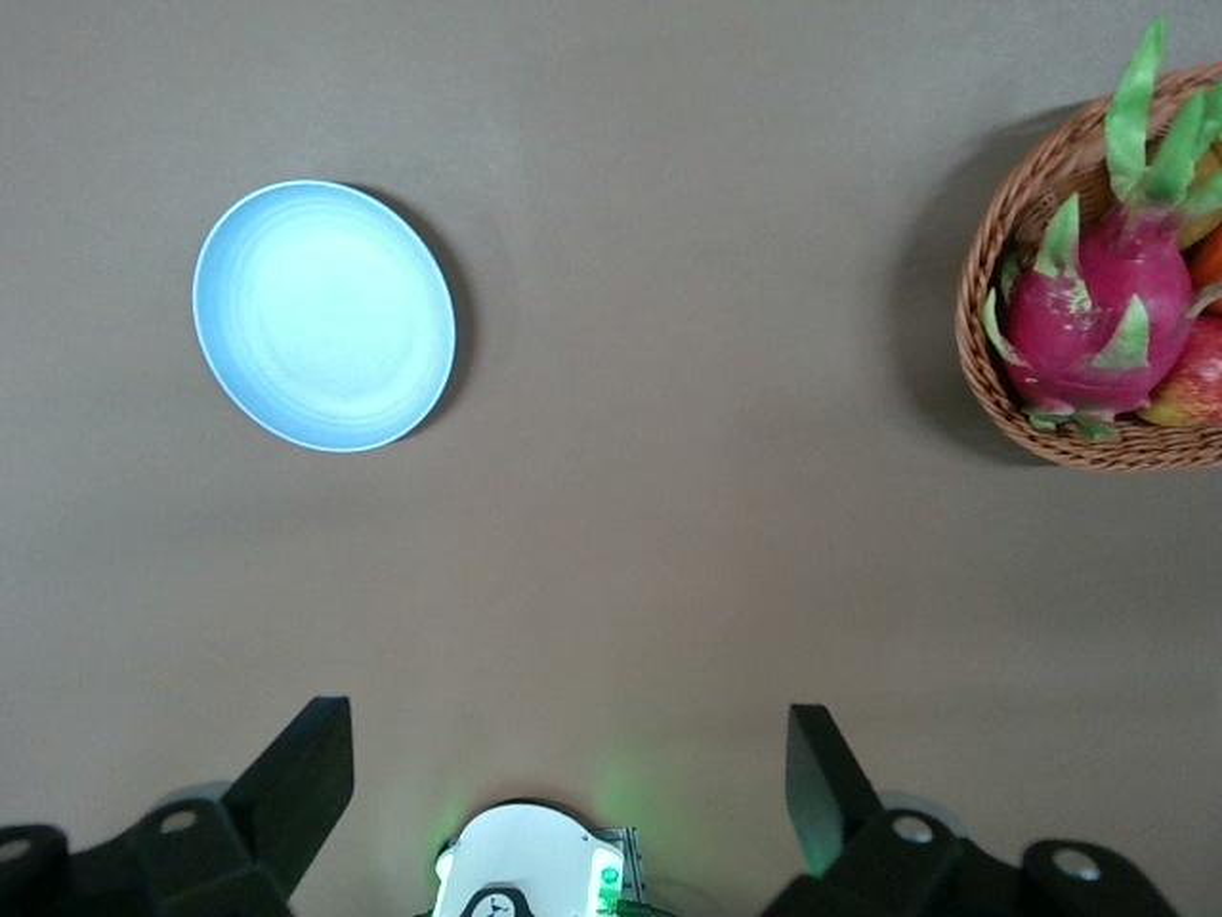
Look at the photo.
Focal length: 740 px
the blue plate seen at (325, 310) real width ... 0.200 meters.
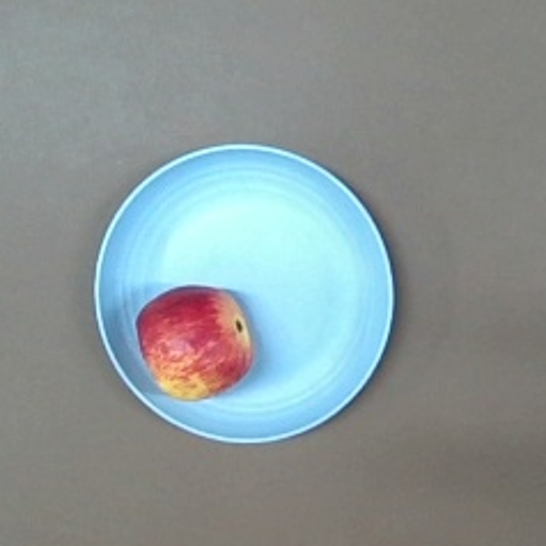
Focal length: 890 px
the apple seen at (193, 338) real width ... 0.068 meters.
